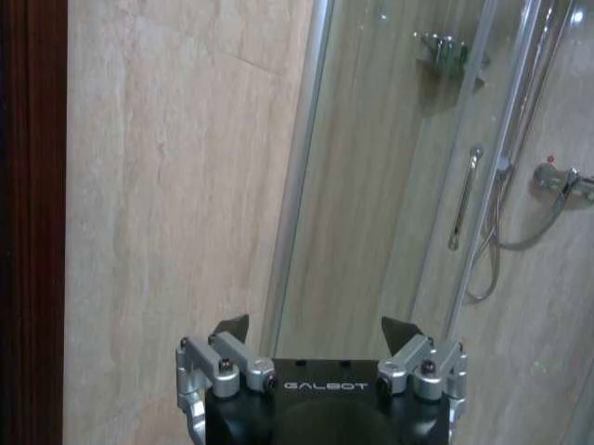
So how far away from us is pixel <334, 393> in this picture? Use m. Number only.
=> 0.133
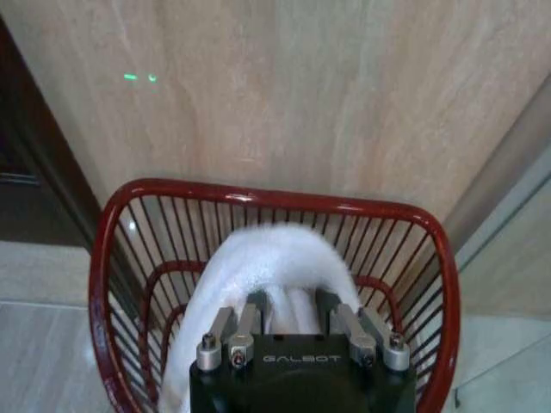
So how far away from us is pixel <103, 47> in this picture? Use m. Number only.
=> 0.254
